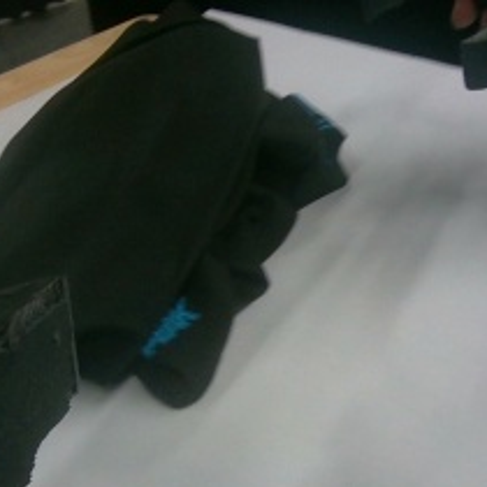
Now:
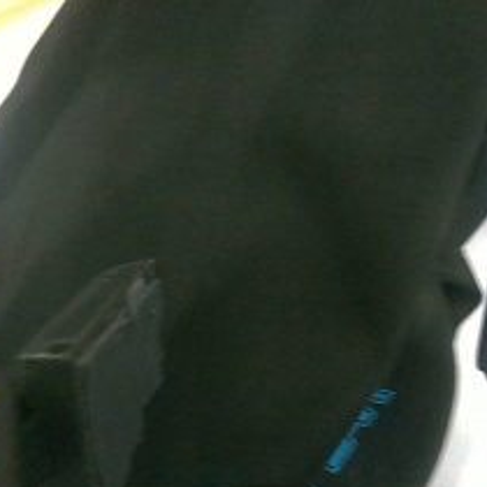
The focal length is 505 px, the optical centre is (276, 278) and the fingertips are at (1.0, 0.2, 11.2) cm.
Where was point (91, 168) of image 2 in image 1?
[40, 206]
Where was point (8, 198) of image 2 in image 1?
out of view
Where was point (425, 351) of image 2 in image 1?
[215, 297]
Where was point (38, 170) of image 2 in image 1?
[12, 202]
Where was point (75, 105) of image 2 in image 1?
[35, 172]
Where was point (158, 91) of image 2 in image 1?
[85, 161]
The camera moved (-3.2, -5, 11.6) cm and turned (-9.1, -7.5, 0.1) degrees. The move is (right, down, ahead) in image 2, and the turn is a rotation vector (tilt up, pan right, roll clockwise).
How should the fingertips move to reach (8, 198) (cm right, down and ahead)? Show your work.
In image 1: out of view, so can't triangulate
Depth ≈ 15.3 cm
Right of the camera = (x - centre x) * depth / focal length = (8 - 276) * 15.3 / 505 = -8.1 cm
Down from the camera = (y - centre y) * depth / focal length = (198 - 278) * 15.3 / 505 = -2.4 cm
From the fingertips = (right, down, depth) - fingertips = (-8.1, -2.4, 15.3) - (1.0, 0.2, 11.2) = (-9.1, -2.6, 4.1) cm
Is that point where the fingertips would close? no
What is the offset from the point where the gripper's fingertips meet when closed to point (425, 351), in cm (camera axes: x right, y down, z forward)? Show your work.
In image 1: (215, 297)
Lens distortion: small
Without the rotation = (215, 297) rotated by (9.1, 7.5, -0.1) degrees = (281, 217)
Parallax in x = 281 - 425 = -144 px
Pixels from centre = 281 - 276 = 5 px
Depth = (focal length * move right - pixels from centre * move ahead) / parallax = (505 * (-3.2) - 5 * 11.6) / (-144) = (-1616 - 58) / (-144) = -1674 / (-144) = 11.6 cm
Right of the camera = (x - centre x) * depth / focal length = (425 - 276) * 11.6 / 505 = 3.4 cm
Down from the camera = (y - centre y) * depth / focal length = (351 - 278) * 11.6 / 505 = 1.7 cm
From the fingertips = (right, down, depth) - fingertips = (3.4, 1.7, 11.6) - (1.0, 0.2, 11.2) = (2.4, 1.5, 0.4) cm
Is that point where the fingertips would close? maybe
